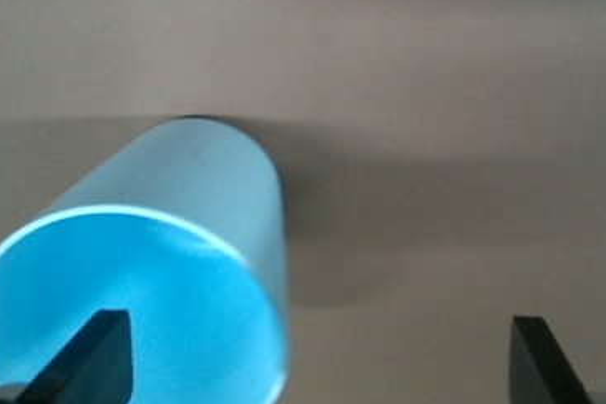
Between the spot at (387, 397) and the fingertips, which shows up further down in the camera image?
the spot at (387, 397)

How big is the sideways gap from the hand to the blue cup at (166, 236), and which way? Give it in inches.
left: 2.5 inches

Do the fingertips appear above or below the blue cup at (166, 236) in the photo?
below

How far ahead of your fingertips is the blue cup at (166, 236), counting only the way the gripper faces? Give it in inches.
3.0 inches

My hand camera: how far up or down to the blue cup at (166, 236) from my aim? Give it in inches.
up: 0.3 inches

